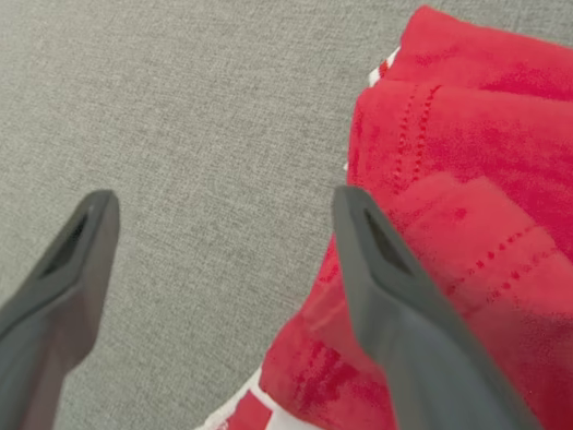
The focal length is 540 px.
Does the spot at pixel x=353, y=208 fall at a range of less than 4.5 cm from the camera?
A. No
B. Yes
A.
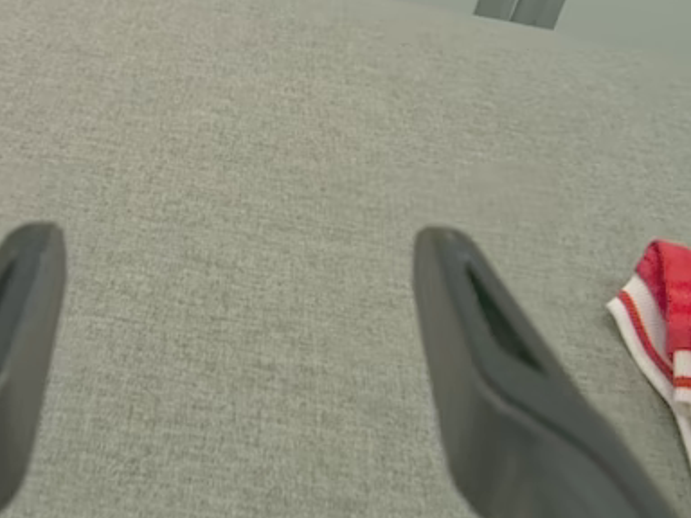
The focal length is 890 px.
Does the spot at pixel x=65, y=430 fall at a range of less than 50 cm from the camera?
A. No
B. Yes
B.
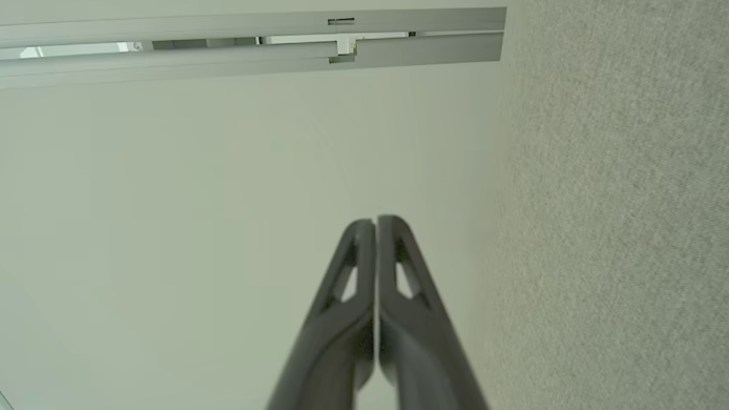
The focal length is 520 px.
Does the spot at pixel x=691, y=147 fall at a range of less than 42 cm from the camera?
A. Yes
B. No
A.
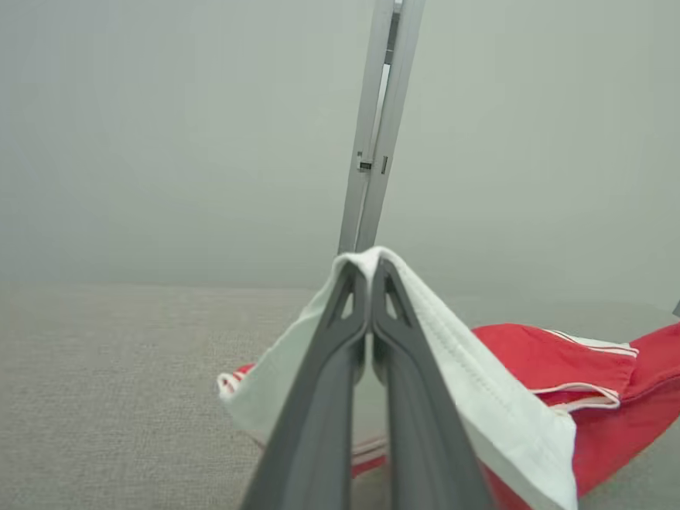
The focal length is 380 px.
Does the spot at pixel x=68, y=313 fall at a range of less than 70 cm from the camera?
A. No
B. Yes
B.
